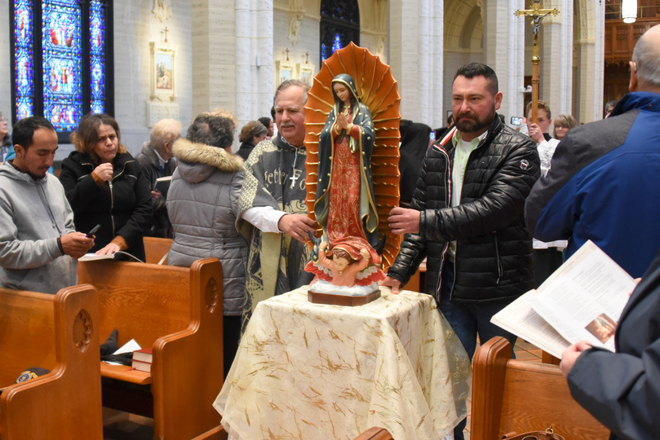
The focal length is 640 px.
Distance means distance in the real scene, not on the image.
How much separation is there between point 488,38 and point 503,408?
14414 millimetres

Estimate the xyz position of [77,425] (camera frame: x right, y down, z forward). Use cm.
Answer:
(-114, 92, 290)

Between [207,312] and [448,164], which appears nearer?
[448,164]

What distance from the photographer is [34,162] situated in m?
3.14

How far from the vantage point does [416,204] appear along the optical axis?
292 centimetres

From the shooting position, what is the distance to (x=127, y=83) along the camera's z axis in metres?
11.3

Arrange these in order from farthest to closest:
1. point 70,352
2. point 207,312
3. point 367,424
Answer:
point 207,312 → point 70,352 → point 367,424

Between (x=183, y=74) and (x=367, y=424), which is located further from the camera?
(x=183, y=74)

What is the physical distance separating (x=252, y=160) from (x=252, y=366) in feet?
3.48

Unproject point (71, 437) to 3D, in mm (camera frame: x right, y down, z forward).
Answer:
(-1153, 971, 2879)

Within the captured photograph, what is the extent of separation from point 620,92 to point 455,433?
25441 mm

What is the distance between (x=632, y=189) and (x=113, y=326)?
3.00 metres

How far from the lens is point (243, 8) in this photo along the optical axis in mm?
9031

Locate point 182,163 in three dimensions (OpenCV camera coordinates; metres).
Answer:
(-0.78, -0.30, 3.42)

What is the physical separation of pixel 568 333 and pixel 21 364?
8.98 feet

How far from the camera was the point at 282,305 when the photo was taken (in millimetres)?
2547

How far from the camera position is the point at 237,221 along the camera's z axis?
3193 mm

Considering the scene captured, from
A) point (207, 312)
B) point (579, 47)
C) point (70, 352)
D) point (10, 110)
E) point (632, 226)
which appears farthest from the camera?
point (579, 47)

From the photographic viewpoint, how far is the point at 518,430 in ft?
6.73

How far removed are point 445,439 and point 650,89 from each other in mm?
1600

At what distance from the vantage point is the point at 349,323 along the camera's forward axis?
7.89ft

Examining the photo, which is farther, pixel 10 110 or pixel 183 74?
pixel 183 74

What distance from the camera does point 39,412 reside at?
8.82 feet
